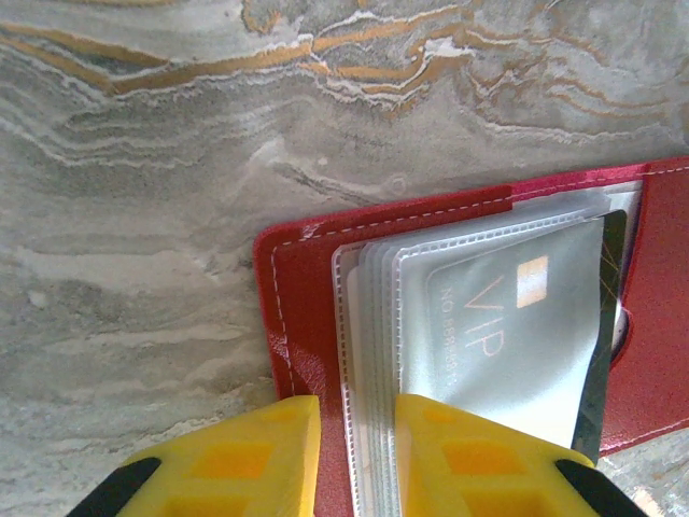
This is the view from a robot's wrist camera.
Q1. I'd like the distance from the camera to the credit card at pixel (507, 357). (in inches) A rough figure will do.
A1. Roughly 4 inches from the viewpoint.

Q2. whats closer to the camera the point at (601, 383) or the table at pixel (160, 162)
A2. The table at pixel (160, 162) is in front.

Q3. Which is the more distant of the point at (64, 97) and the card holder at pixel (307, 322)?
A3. I think the card holder at pixel (307, 322).

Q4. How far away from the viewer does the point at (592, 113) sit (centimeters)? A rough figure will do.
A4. 10 centimeters or so.

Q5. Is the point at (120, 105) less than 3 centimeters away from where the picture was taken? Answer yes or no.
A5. No.

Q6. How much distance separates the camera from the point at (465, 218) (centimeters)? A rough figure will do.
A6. I'd estimate 9 centimeters.

